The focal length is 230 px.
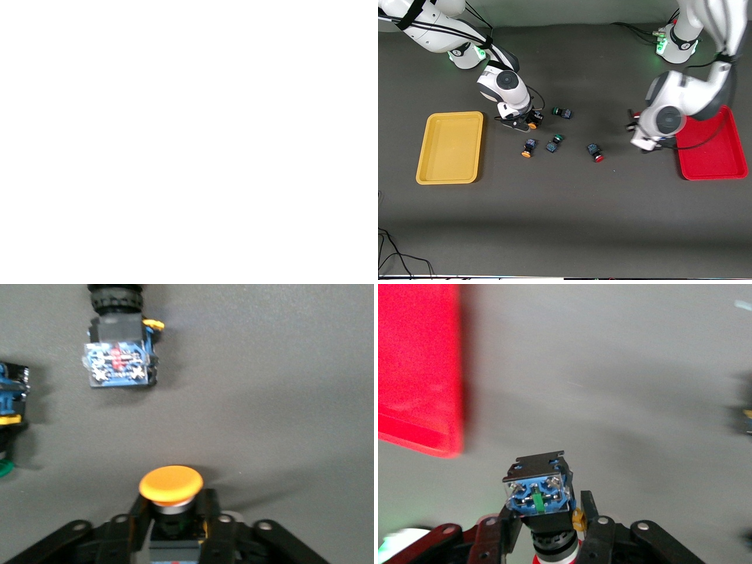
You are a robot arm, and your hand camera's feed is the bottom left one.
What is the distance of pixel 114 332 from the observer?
121mm

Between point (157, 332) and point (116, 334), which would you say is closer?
point (116, 334)

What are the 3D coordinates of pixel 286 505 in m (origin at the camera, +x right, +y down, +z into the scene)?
(0.073, 0.060, 0.166)

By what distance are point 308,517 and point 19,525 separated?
0.739 ft

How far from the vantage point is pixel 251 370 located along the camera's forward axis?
0.149 m

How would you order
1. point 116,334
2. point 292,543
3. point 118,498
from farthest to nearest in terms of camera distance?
point 118,498 → point 116,334 → point 292,543

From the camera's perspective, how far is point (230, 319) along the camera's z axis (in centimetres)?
14.4

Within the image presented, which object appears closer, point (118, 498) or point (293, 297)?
point (293, 297)

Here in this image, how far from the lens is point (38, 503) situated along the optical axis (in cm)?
17.5

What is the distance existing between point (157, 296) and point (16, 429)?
137 millimetres

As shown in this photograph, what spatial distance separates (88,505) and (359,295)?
23.4 centimetres

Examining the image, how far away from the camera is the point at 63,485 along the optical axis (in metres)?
0.171

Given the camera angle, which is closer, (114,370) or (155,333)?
(114,370)

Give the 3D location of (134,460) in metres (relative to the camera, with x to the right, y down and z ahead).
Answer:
(-0.039, 0.026, 0.165)

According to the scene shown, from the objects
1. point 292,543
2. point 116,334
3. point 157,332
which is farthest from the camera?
point 157,332

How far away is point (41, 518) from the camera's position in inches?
6.97

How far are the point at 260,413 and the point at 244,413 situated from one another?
11mm

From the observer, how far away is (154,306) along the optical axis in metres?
0.145

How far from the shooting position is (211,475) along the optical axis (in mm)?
164

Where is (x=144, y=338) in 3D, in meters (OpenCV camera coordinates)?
(-0.024, -0.047, 0.124)

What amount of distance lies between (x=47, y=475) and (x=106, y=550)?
11.2 centimetres

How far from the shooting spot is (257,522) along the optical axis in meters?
0.112
